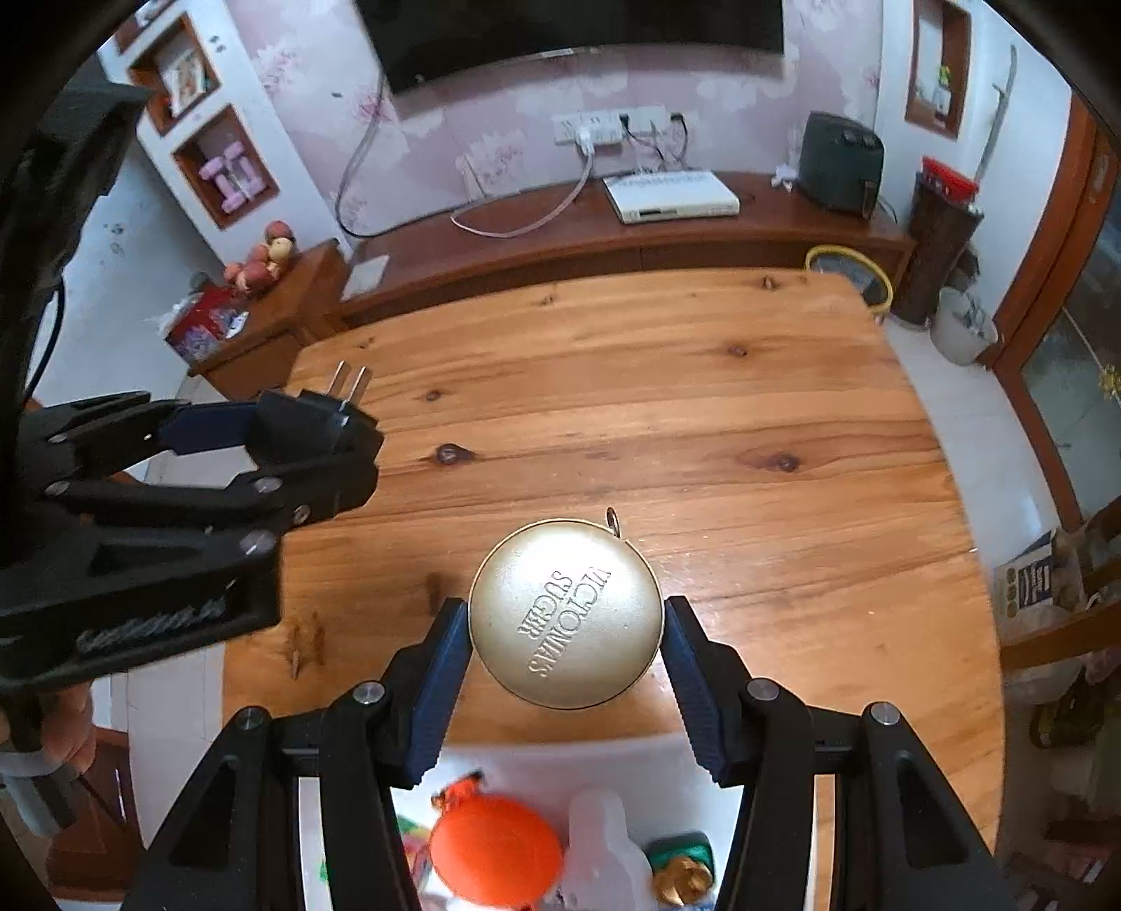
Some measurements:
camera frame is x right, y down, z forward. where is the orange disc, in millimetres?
(-38, 188, 168)

